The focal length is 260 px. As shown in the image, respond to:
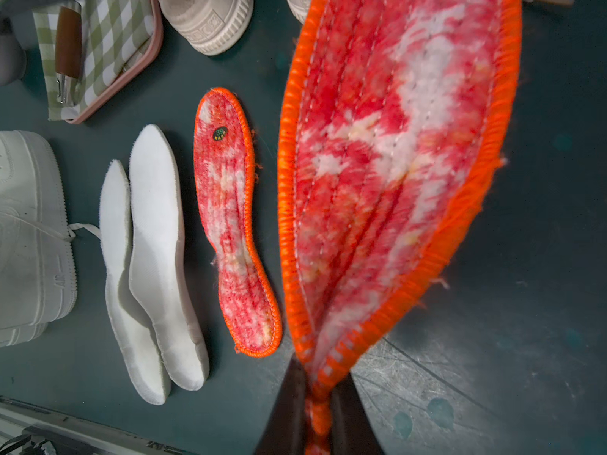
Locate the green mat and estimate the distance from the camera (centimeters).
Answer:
[572, 196], 13.9 centimeters

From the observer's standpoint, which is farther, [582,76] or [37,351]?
[37,351]

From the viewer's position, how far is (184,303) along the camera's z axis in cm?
25.3

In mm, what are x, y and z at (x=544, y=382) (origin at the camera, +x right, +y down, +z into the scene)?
(138, 83, 143)

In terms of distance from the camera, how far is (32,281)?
13.72 inches

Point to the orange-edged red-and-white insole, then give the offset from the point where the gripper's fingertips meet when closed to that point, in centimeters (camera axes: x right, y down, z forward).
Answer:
(394, 158), offset (3.0, -7.3, -0.5)

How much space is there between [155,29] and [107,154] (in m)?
0.166

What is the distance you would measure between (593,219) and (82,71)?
1.830ft

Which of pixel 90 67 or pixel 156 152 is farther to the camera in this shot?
pixel 90 67

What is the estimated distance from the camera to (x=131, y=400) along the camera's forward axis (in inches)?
12.57

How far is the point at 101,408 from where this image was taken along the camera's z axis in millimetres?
350

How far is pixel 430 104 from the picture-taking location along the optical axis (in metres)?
0.087

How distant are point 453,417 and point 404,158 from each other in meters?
0.168

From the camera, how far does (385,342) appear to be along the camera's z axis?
0.184 m

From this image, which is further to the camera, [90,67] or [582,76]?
[90,67]

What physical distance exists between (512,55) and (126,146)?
38.8 cm

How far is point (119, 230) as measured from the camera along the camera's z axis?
0.302 metres

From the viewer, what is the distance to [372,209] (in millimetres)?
90

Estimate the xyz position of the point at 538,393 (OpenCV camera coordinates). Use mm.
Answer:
(136, 89, 145)
